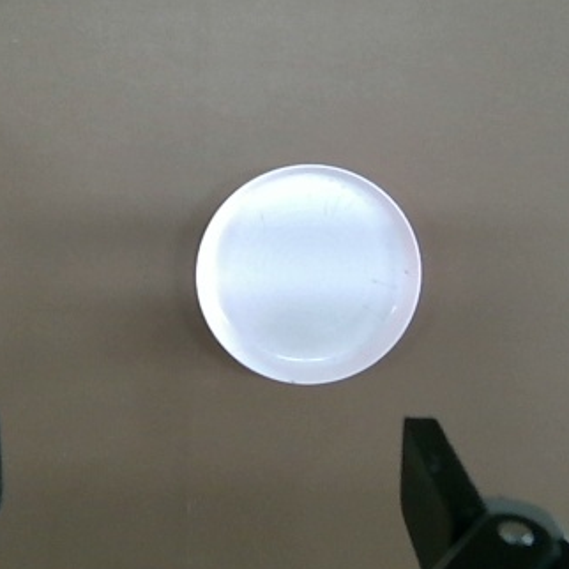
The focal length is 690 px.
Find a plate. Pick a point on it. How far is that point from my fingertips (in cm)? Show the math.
Where the fingertips would meet: pixel (208, 433), depth ≈ 16.4 cm
Plate: pixel (310, 262), depth ≈ 57.6 cm
Forward = object depth - fingertip depth = 57.6 - 16.4 = 41.2 cm
Right of the fingertips ≈ 5.8 cm
Down from the fingertips ≈ 0.5 cm
Straight-line distance = √(forward² + right² + down²) = √(41.2² + 5.8² + 0.5²) = 41.6 cm
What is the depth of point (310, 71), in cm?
56.3
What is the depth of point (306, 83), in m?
0.56
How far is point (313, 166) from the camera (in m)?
0.56
